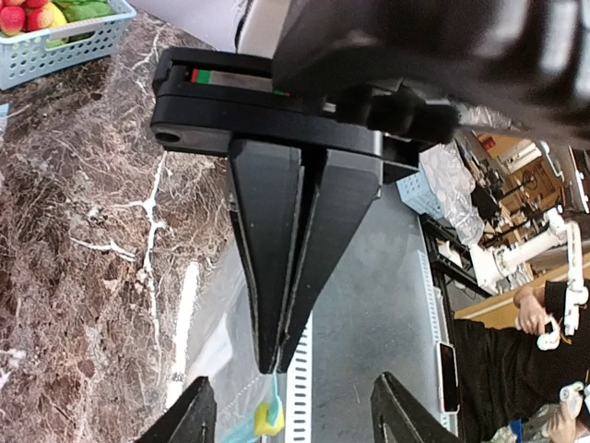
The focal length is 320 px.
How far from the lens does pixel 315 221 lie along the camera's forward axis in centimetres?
9.2

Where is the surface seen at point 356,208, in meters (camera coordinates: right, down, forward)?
(0.021, -0.004, 0.093)

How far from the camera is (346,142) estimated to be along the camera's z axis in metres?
0.09

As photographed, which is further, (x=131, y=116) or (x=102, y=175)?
(x=131, y=116)

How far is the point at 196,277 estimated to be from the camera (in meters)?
0.34

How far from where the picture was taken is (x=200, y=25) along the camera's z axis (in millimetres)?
584

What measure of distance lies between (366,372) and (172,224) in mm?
336

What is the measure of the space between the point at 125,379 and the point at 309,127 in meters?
0.27

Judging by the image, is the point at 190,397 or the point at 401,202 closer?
the point at 190,397

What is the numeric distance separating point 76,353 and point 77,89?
0.32 meters

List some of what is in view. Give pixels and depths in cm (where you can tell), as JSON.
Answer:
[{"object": "basket", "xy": [55, 51], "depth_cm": 28.1}, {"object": "bag", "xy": [217, 346]}]

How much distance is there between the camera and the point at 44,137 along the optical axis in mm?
278

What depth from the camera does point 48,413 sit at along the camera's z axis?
0.18 meters

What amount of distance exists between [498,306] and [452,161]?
987mm

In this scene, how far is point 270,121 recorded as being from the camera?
0.09m

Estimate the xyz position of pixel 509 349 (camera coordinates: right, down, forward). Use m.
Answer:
(0.665, 0.378, 0.733)

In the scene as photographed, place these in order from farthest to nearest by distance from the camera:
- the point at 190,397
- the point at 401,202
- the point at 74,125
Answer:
the point at 401,202 → the point at 74,125 → the point at 190,397

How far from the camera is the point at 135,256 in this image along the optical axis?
30.0 cm
